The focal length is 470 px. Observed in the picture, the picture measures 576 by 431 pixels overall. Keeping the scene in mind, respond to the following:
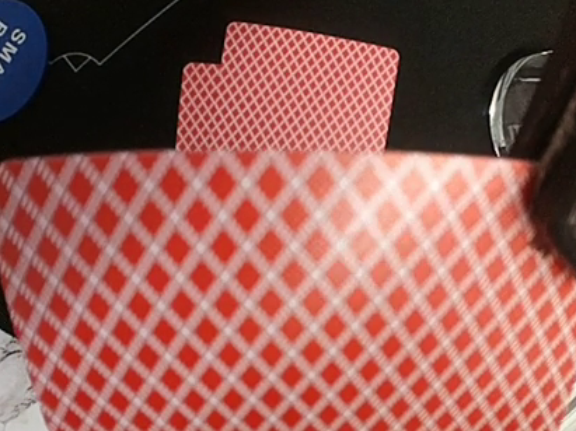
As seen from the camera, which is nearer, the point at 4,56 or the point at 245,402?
the point at 245,402

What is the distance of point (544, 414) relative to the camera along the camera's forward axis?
0.049 meters

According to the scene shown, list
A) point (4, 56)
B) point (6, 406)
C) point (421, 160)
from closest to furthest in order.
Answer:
point (421, 160)
point (4, 56)
point (6, 406)

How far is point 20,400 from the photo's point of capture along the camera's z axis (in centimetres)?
18.1

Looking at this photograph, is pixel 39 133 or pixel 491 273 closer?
pixel 491 273

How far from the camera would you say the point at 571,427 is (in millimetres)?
210

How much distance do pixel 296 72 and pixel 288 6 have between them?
25mm

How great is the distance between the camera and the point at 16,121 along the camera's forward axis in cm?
15.9

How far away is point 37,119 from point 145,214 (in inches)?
5.89

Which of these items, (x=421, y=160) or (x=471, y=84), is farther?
(x=471, y=84)

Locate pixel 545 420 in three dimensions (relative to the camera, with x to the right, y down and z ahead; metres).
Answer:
(0.032, 0.025, 0.049)

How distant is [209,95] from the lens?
16.4cm

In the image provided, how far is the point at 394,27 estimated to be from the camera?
16.4cm

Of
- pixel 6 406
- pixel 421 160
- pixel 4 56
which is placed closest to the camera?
pixel 421 160

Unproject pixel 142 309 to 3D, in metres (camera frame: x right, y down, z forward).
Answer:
(-0.014, 0.009, 0.042)

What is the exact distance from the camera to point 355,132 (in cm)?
17.0

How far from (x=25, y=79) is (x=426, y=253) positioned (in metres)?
0.166

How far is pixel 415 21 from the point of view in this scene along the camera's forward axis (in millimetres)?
164

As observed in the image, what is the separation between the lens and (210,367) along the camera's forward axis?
0.044m

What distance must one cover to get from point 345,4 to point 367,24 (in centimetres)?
1.1

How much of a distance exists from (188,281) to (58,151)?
0.147 meters

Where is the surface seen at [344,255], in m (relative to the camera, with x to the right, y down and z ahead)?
(0.005, 0.004, 0.041)

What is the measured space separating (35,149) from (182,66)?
64 millimetres
